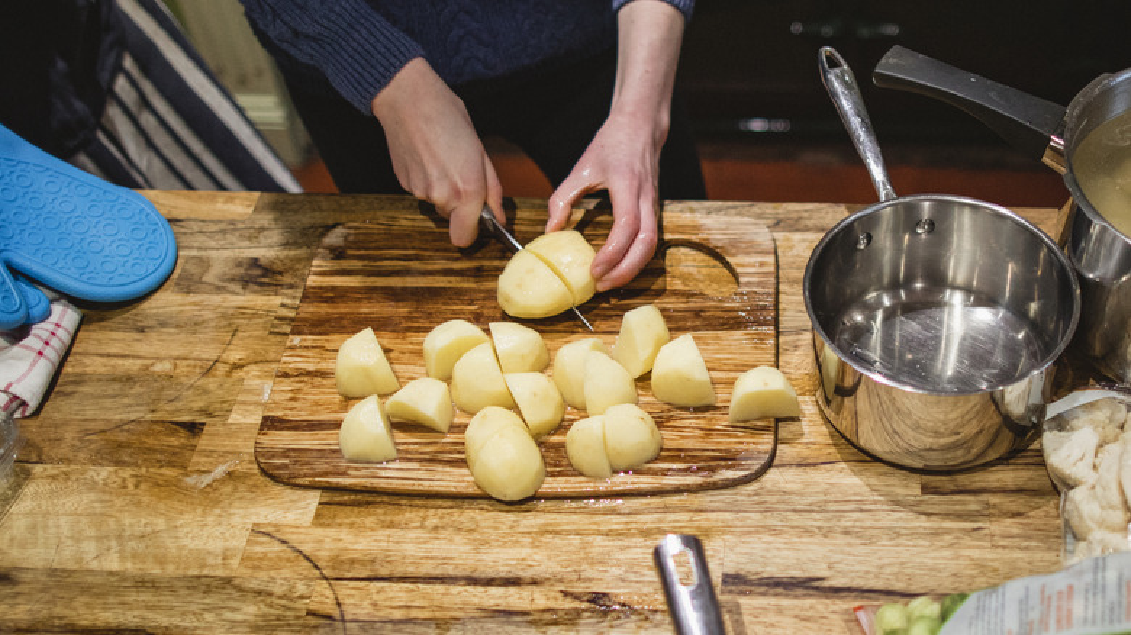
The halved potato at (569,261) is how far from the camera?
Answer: 875 millimeters
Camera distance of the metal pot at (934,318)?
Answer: 829 millimeters
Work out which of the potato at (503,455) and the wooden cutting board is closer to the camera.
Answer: The potato
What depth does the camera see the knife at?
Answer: 931 millimeters
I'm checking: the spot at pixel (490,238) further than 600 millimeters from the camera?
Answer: Yes
